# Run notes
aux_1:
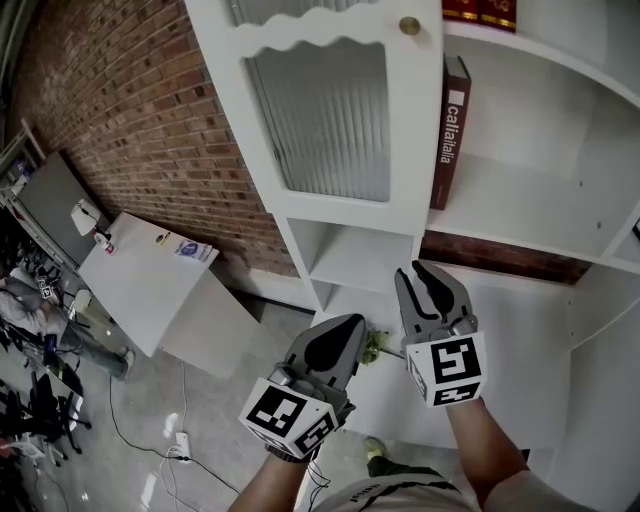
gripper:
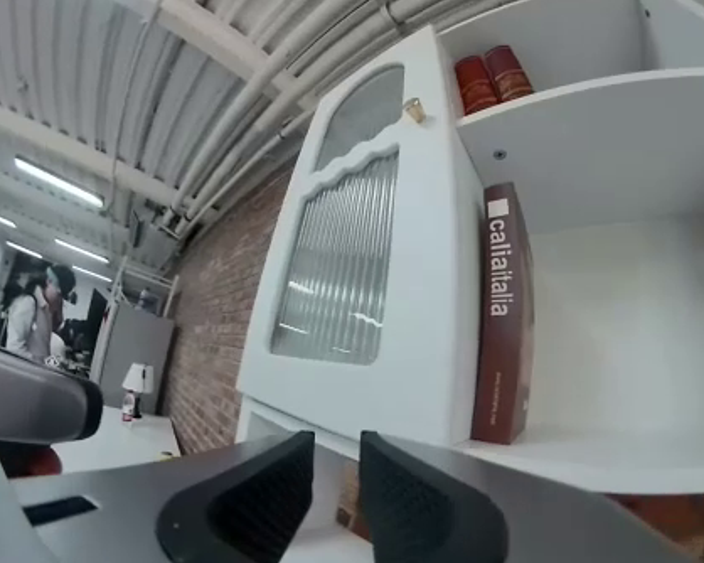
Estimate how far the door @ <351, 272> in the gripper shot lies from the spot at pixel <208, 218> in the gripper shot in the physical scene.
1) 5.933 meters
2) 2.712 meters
2) 2.712 meters
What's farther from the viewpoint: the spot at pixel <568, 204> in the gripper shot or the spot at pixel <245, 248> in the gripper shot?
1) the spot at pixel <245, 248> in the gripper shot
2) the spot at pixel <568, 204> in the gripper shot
1) the spot at pixel <245, 248> in the gripper shot
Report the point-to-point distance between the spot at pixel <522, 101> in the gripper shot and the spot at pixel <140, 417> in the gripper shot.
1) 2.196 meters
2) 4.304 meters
1) 2.196 meters
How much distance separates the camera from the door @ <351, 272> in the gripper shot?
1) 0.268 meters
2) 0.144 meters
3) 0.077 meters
1) 0.268 meters
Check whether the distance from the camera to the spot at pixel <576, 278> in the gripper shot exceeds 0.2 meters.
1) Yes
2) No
1) Yes
